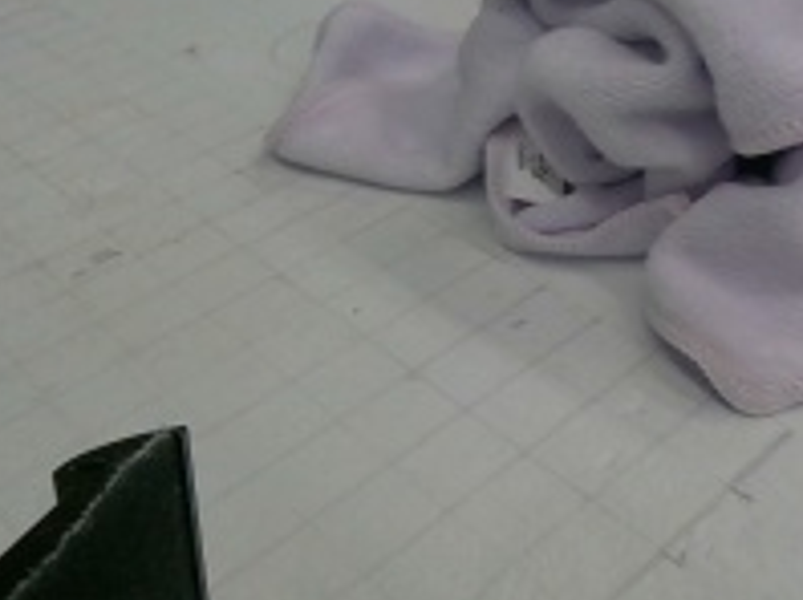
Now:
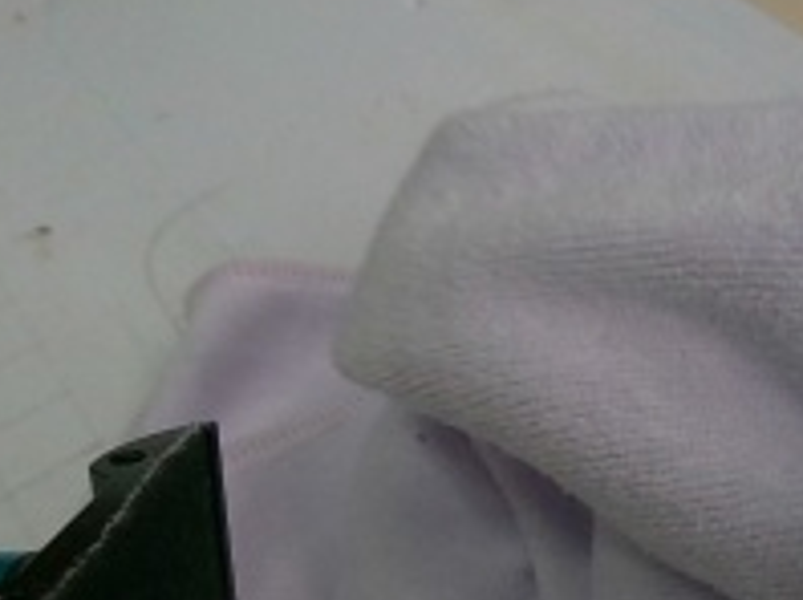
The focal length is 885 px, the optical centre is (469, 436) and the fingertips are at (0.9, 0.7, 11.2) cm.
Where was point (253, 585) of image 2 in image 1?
[391, 151]
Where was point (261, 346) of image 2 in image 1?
[372, 55]
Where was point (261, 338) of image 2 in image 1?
[372, 49]
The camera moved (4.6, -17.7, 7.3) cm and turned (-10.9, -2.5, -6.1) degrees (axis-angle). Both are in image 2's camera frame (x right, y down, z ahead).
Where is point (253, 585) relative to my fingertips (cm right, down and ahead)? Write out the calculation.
In image 1: (391, 151)
Lens distortion: small
Corrected for the turn = (391, 151) rotated by (10.9, 2.5, 6.1) degrees = (468, -54)
Parallax in y = -54 - 585 = -639 px
Pixels from centre = -54 - 436 = -490 px
Depth = (focal length * move down - pixels from centre * move ahead) / parallax = (885 * (-17.7) - (-490) * 7.3) / (-639) = (-15664.5 - (-3577)) / (-639) = -12087.5 / (-639) = 18.9 cm
Right of the camera = (x - centre x) * depth / focal length = (253 - 469) * 18.9 / 885 = -4.6 cm
Down from the camera = (y - centre y) * depth / focal length = (585 - 436) * 18.9 / 885 = 3.2 cm
From the fingertips = (right, down, depth) - fingertips = (-4.6, 3.2, 18.9) - (0.9, 0.7, 11.2) = (-5.5, 2.5, 7.7) cm
If I closed now, would that point be between the fingertips? no
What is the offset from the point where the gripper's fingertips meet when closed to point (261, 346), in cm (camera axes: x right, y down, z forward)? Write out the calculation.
In image 1: (372, 55)
Lens distortion: small
Corrected for the turn = (372, 55) rotated by (10.9, 2.5, 6.1) degrees = (457, -171)
Parallax in y = -171 - 346 = -517 px
Pixels from centre = -171 - 436 = -607 px
Depth = (focal length * move down - pixels from centre * move ahead) / parallax = (885 * (-17.7) - (-607) * 7.3) / (-517) = (-15664.5 - (-4431.1)) / (-517) = -11233.4 / (-517) = 21.7 cm
Right of the camera = (x - centre x) * depth / focal length = (261 - 469) * 21.7 / 885 = -5.1 cm
Down from the camera = (y - centre y) * depth / focal length = (346 - 436) * 21.7 / 885 = -2.2 cm
From the fingertips = (right, down, depth) - fingertips = (-5.1, -2.2, 21.7) - (0.9, 0.7, 11.2) = (-6.0, -2.9, 10.5) cm
If I closed now, would that point be between the fingertips? no
